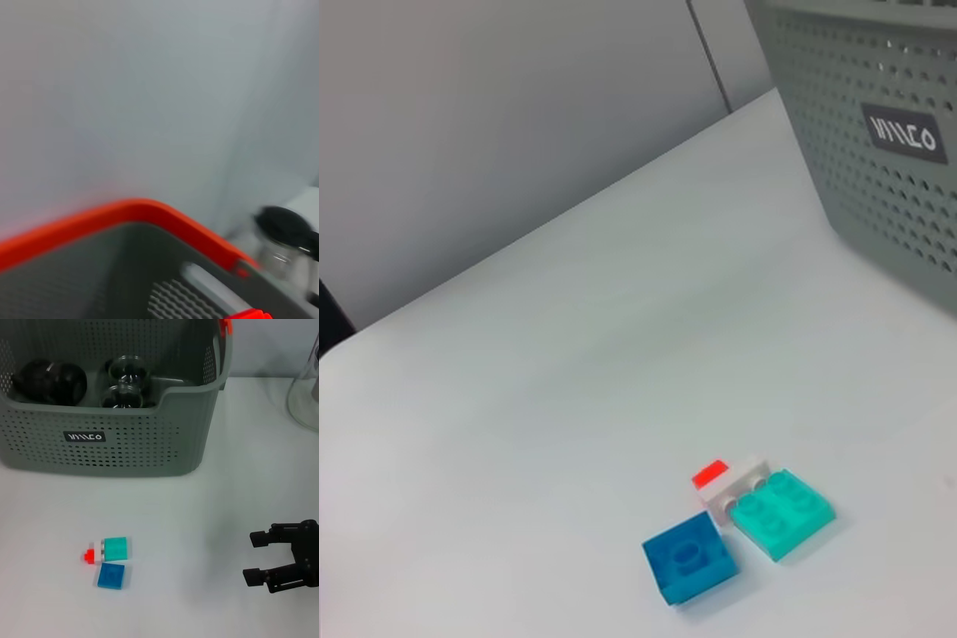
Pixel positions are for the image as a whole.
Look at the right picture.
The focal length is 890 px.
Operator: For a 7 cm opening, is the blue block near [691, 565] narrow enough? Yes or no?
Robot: Yes
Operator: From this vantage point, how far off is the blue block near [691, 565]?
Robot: 35.7 cm from the camera.
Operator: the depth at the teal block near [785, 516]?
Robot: About 35.9 cm.
